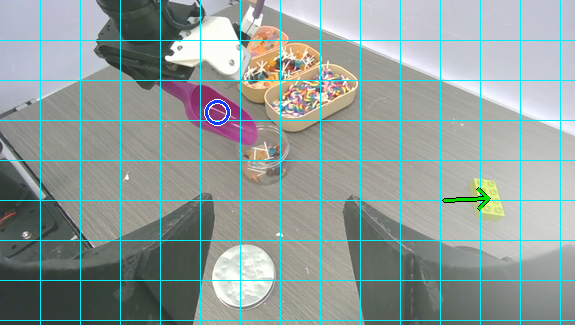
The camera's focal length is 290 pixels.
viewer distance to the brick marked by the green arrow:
441 mm
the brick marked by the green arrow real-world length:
67 mm
